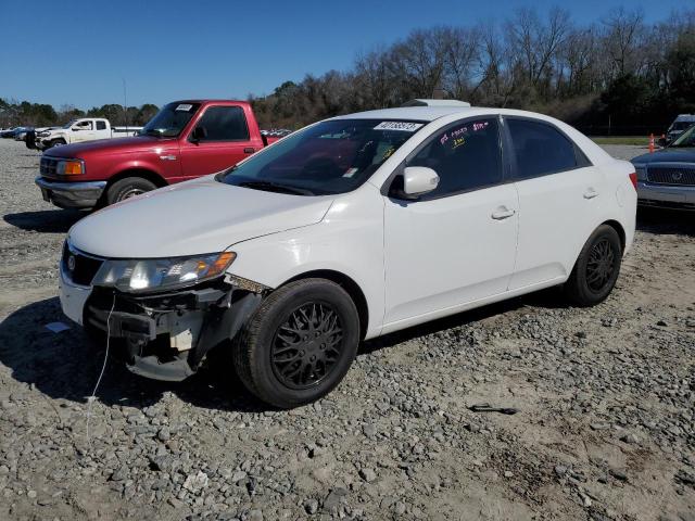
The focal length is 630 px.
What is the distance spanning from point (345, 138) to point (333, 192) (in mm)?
788

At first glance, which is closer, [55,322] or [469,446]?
[469,446]

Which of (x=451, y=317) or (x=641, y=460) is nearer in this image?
(x=641, y=460)

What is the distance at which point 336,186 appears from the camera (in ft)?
12.4

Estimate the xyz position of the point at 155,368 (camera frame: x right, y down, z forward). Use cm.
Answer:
(-95, 54, 313)

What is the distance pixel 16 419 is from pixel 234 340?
1.27 m

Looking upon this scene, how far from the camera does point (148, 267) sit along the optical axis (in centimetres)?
312

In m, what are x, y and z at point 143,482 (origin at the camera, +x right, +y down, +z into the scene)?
(-0.92, 1.00, 2.85)

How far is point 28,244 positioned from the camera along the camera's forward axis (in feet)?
25.5

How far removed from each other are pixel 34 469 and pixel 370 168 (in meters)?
2.39

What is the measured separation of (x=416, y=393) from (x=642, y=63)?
8133 cm

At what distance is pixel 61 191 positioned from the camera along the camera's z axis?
8.20 meters

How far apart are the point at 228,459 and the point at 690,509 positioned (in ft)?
6.79

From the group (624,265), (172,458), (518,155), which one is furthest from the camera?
(624,265)

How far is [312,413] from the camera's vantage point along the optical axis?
3.48m

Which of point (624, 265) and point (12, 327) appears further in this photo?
point (624, 265)

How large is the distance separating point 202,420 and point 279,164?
1.87 metres

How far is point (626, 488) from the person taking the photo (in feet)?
9.29

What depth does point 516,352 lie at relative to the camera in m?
4.36

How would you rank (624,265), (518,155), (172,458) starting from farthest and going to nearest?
(624,265) > (518,155) > (172,458)

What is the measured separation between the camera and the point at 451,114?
14.0 feet

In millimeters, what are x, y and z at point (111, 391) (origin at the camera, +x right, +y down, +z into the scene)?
(-1369, 758, 3650)

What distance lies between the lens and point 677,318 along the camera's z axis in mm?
5094
